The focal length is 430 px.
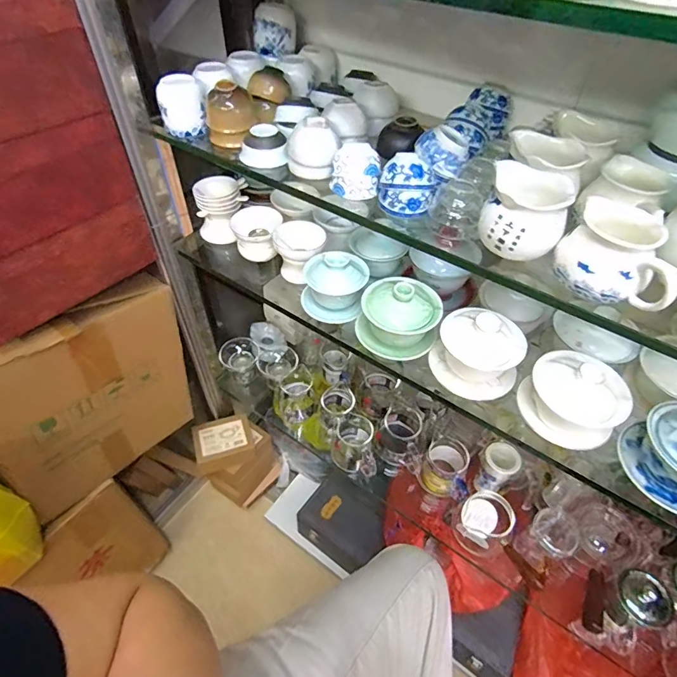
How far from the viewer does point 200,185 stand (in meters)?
0.675

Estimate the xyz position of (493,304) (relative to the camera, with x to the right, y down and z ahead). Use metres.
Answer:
(0.192, -0.042, 0.531)

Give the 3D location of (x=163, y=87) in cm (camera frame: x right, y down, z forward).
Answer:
(-22.1, -31.7, 54.2)

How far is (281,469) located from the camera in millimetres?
1187

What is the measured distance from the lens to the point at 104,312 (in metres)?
0.639

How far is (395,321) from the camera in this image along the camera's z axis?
509mm

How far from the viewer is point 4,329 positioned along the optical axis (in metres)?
0.531

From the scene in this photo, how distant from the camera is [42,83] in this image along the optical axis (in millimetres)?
432

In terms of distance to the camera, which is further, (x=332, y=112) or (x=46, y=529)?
(x=46, y=529)

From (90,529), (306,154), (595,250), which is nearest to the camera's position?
(595,250)

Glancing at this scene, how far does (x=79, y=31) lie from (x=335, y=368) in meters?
0.682

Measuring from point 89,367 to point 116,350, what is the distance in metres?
0.046

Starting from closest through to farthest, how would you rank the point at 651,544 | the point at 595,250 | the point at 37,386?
the point at 595,250 < the point at 37,386 < the point at 651,544

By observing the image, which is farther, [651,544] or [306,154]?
[651,544]

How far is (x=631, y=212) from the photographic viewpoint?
1.194 feet

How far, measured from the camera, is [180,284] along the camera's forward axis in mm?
756

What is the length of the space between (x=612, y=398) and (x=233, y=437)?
785 mm

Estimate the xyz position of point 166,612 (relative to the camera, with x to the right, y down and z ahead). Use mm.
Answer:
(-107, 170, 266)

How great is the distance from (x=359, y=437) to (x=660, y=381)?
0.511 m

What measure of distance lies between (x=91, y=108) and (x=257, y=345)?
0.560 meters

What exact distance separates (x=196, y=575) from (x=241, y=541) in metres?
0.127

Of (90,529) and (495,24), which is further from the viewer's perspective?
(90,529)

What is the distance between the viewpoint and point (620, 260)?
13.34 inches
